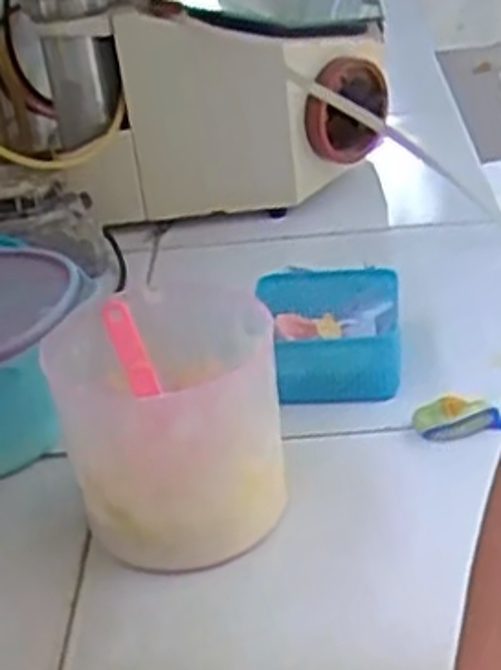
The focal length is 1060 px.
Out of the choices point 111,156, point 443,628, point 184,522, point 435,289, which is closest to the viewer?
point 443,628

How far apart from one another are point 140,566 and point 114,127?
0.597 metres

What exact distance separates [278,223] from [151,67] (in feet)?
0.757

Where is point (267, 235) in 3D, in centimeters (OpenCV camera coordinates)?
(1.9, -11.2, 123.1)

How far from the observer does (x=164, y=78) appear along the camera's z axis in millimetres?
1124

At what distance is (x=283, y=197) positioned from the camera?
1.268 metres

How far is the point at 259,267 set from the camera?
1196mm

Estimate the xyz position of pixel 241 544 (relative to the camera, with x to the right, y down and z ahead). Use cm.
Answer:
(-0.7, 14.9, 74.5)

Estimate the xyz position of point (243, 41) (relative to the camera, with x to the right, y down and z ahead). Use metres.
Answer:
(-0.007, -0.305, 1.152)

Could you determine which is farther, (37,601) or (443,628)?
(37,601)

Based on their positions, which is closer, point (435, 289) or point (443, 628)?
point (443, 628)

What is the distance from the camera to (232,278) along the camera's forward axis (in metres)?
1.218

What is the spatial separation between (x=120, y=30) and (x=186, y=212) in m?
0.213

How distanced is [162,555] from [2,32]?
29.44 inches

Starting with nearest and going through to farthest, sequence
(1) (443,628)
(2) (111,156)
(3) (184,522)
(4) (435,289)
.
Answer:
1. (1) (443,628)
2. (3) (184,522)
3. (4) (435,289)
4. (2) (111,156)

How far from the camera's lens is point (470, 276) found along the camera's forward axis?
108.6 cm

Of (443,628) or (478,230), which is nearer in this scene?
(443,628)

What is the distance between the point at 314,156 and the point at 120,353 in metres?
0.529

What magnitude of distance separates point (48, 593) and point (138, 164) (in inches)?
23.31

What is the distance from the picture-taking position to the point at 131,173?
1.198m

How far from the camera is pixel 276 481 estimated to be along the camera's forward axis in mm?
746

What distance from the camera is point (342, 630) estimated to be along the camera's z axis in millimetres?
666

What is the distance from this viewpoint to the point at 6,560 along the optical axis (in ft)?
2.532
